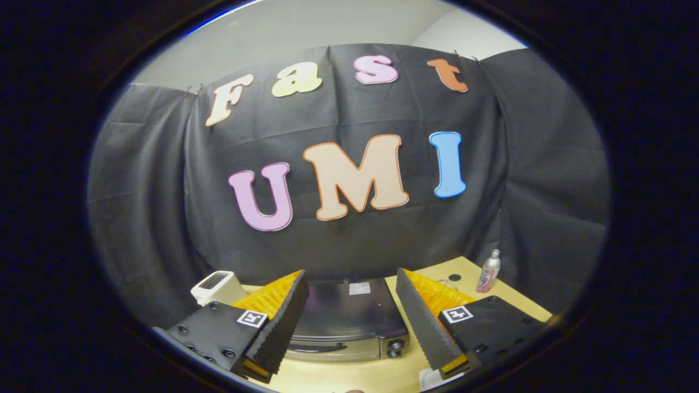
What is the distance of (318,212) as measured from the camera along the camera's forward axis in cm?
66.4

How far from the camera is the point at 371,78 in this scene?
59.8cm

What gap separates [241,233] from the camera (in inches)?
26.72

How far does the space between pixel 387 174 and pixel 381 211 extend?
0.163 metres

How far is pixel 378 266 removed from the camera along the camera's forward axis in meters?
0.718

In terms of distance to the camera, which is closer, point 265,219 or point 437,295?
point 437,295

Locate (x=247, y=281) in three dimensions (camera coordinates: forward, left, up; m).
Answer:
(0.716, 0.546, -0.460)

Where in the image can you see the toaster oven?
(349,322)

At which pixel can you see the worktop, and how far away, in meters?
(464, 273), 0.589 meters

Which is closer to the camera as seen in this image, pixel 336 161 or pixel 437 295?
pixel 437 295

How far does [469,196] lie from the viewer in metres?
0.694

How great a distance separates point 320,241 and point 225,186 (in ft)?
1.679

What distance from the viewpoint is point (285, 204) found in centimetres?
66.0

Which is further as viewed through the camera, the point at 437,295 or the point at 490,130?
the point at 490,130

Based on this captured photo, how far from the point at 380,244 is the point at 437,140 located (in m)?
0.550

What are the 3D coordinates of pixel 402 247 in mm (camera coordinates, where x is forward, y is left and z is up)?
(711, -206, -211)

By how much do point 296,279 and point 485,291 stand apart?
0.650 meters

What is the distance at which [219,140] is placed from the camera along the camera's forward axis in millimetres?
612

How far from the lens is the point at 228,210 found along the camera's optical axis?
2.171 ft

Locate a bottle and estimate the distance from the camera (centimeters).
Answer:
[489,271], 41.9 centimeters
